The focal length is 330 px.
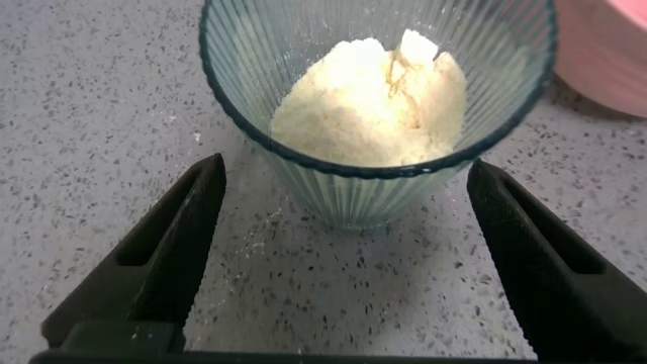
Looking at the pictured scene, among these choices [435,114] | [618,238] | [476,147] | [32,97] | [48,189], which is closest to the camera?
[476,147]

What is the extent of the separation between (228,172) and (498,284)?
5.90 inches

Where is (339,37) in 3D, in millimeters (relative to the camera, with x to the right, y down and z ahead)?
(9, -59, 136)

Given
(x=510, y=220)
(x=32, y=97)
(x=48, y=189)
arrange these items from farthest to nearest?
(x=32, y=97), (x=48, y=189), (x=510, y=220)

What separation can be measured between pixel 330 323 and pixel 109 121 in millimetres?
175

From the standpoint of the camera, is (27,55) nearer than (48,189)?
No

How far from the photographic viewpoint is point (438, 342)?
15.0 cm

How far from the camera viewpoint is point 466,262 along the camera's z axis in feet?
0.526

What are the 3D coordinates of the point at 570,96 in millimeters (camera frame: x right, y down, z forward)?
(144, -48, 184)

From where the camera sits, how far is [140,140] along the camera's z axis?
194 millimetres

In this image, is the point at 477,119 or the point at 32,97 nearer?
the point at 477,119

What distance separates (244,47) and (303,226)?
0.320 feet

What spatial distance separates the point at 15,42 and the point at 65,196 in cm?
12.8

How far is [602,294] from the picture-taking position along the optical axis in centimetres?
6.9

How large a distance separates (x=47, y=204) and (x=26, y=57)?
0.368 feet

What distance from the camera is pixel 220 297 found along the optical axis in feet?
0.533

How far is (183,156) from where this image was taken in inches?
7.41

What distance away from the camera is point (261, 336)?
0.156 m

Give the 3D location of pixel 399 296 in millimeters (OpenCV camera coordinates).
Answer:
(40, 56, 157)

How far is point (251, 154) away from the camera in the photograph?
0.186m

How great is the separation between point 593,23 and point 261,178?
0.528 feet

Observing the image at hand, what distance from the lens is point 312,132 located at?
0.131m

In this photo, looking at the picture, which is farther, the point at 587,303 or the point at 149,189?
the point at 149,189
